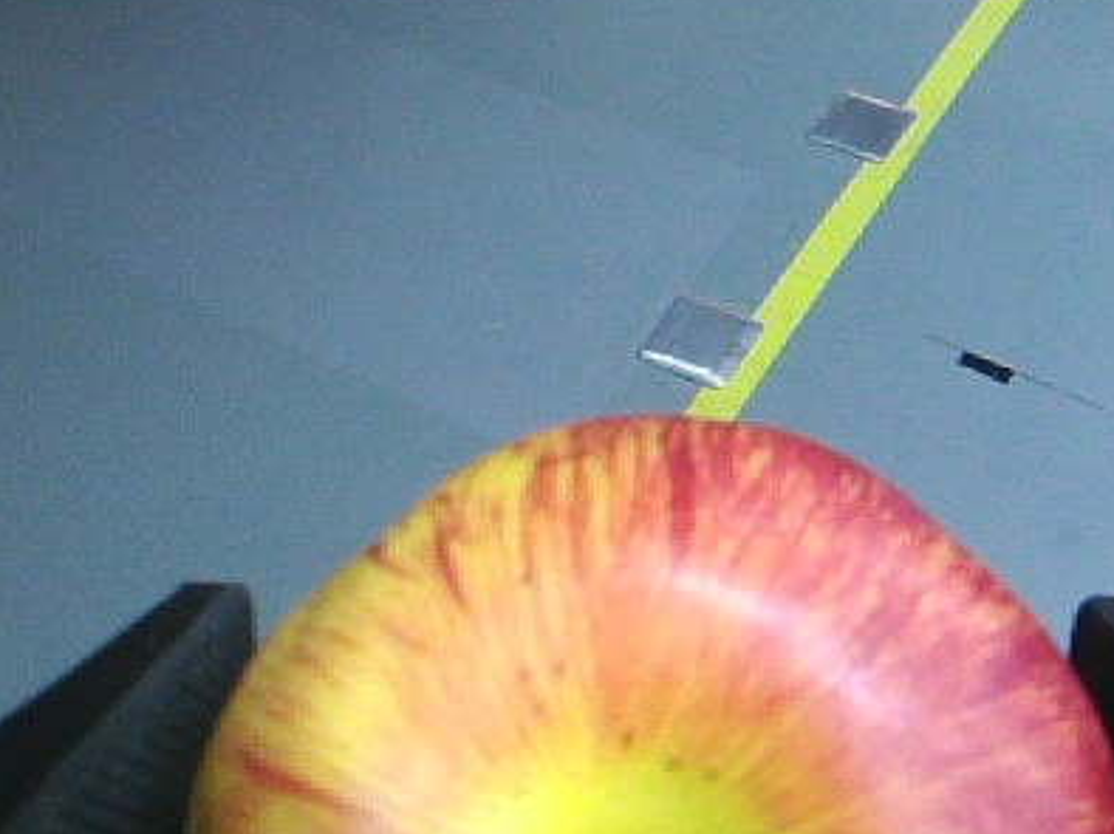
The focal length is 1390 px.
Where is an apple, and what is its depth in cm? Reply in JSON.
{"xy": [668, 756], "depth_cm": 9.5}
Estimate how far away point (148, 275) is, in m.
1.781
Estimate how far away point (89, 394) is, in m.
1.655
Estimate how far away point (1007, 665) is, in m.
0.103
